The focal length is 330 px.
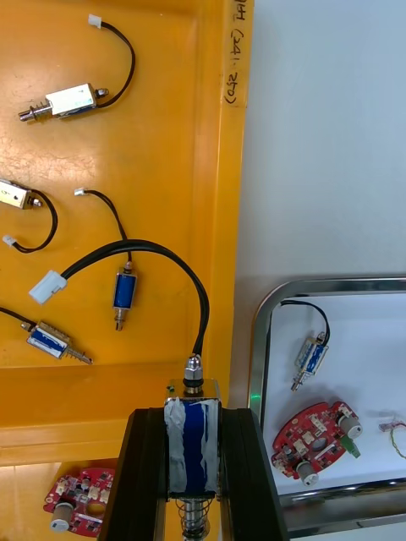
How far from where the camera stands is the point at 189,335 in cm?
28.1

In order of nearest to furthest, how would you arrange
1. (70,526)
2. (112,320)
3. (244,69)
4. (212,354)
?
1. (244,69)
2. (212,354)
3. (112,320)
4. (70,526)

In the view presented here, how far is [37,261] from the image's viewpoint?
252 millimetres

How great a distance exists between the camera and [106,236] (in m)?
0.255

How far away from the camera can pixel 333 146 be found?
27.0 centimetres

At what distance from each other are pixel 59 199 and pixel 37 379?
0.459 ft

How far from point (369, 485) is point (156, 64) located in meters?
0.449

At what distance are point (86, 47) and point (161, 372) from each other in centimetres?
24.9

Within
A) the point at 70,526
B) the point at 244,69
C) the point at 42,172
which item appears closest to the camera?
the point at 244,69

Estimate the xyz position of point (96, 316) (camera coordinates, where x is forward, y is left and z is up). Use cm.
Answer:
(26.8, 7.9, -4.4)

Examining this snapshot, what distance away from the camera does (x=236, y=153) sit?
0.193 meters

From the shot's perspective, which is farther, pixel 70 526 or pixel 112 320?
pixel 70 526

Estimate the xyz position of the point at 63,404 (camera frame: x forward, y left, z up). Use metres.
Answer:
(0.231, 0.092, -0.100)

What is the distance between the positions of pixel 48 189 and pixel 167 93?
111 millimetres

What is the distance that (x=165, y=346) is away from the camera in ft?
0.928

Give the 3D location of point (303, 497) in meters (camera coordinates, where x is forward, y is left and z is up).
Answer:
(0.335, -0.110, -0.240)

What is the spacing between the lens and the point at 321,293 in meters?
0.273

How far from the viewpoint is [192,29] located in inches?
9.17

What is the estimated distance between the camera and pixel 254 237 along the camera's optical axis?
0.276 m

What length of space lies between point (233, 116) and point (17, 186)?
15.3cm

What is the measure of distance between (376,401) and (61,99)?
0.384 metres

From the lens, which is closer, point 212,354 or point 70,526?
point 212,354
